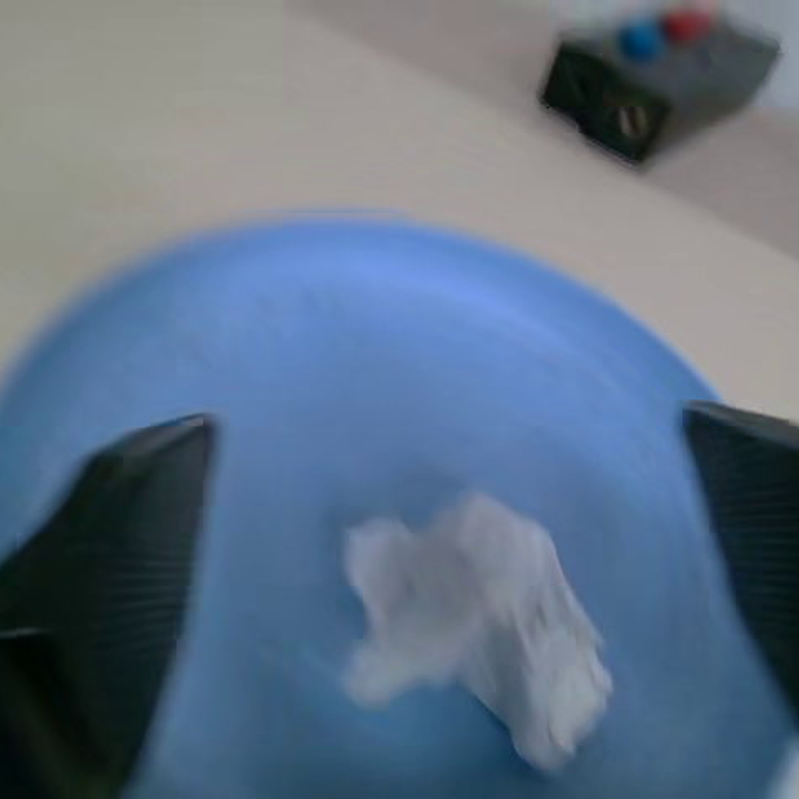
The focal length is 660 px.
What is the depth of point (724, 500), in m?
0.089
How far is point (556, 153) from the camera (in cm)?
35.4
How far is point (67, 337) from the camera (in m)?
0.169
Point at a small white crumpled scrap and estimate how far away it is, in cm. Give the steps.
Pixel: (473, 625)
Endpoints: (346, 571), (603, 664)
Apparent size = √((603 − 346)² + (664 − 571)²) = 273 px
Physical size ≈ 6.3 cm
Depth = focal length × physical size ÷ apparent size = 660 × 6.3 ÷ 273 = 15.2 cm
